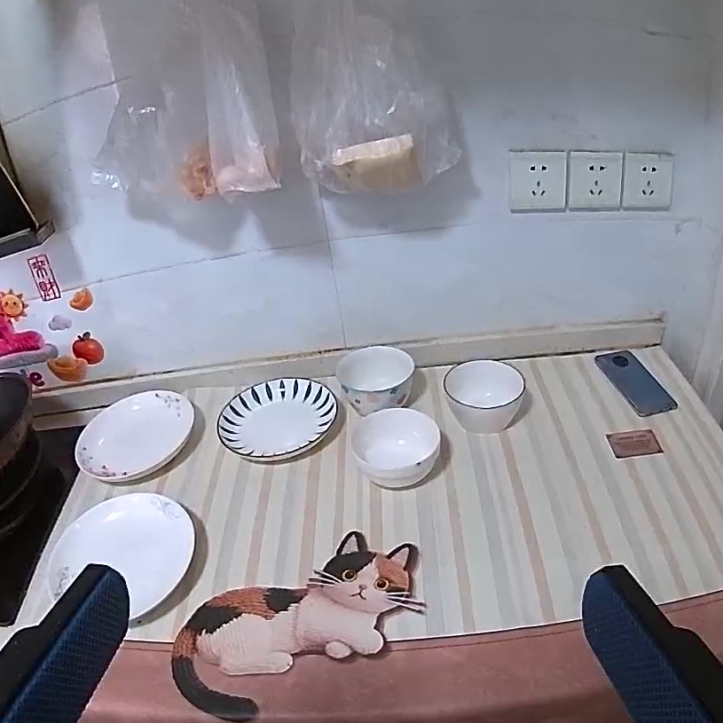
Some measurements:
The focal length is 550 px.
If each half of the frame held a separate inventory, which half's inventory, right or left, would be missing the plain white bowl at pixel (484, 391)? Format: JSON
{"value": "left"}

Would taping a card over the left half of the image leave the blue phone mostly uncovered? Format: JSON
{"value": "yes"}

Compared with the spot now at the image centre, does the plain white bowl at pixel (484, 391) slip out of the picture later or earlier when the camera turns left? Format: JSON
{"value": "earlier"}

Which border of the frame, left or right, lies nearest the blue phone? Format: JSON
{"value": "right"}

